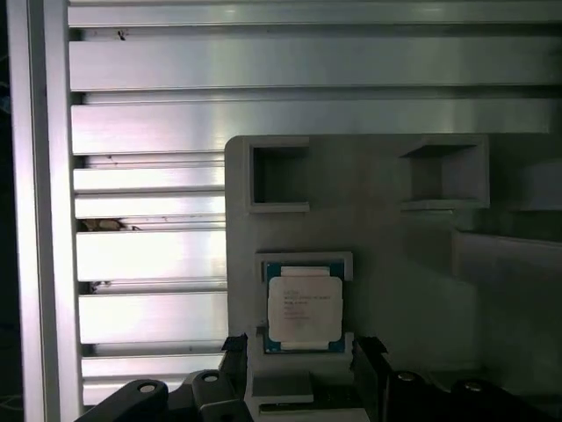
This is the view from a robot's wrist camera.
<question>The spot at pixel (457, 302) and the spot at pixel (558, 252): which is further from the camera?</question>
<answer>The spot at pixel (457, 302).</answer>
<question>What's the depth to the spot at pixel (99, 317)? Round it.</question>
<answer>22 cm.</answer>
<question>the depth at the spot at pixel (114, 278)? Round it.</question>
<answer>22 cm.</answer>
